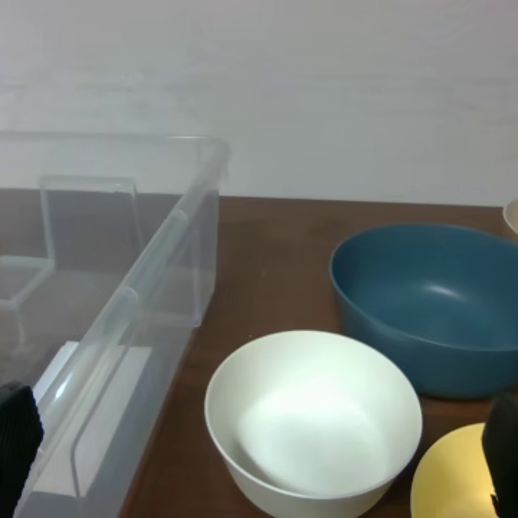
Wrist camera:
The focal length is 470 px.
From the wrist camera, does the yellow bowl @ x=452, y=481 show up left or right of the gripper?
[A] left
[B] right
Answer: [B] right
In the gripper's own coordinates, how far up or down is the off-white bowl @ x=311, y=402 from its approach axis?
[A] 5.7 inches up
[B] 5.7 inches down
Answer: [B] 5.7 inches down
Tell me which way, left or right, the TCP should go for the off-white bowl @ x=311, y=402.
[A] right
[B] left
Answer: [A] right
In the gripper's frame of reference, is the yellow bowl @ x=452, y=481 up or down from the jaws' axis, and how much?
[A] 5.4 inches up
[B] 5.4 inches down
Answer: [B] 5.4 inches down
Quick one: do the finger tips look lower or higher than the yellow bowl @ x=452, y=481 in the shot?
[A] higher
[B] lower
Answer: [A] higher
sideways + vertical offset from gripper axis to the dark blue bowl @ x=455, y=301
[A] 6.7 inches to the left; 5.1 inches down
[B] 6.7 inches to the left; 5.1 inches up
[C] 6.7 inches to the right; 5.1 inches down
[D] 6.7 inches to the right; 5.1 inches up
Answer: [C] 6.7 inches to the right; 5.1 inches down
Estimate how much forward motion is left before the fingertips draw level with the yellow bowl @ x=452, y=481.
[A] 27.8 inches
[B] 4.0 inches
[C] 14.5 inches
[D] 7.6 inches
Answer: [B] 4.0 inches
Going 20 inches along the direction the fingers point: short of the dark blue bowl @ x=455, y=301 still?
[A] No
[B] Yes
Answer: [A] No
